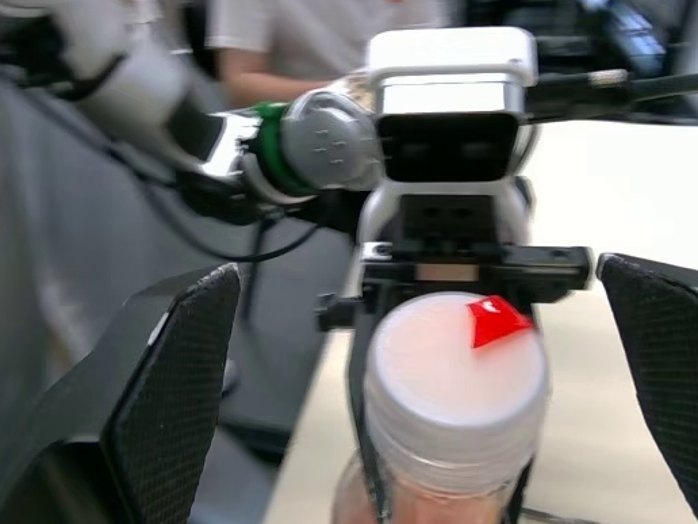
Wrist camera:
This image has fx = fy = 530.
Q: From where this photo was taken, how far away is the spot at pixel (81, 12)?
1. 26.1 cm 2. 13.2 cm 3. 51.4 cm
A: 1. 26.1 cm
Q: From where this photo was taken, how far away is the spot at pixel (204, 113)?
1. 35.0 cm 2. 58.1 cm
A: 1. 35.0 cm
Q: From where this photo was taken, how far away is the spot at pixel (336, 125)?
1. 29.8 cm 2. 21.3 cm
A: 1. 29.8 cm
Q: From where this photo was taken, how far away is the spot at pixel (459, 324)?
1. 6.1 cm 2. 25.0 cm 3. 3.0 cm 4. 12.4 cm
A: 4. 12.4 cm
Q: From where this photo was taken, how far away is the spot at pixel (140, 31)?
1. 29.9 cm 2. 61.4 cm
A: 1. 29.9 cm
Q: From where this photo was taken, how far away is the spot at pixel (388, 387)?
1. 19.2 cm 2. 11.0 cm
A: 2. 11.0 cm
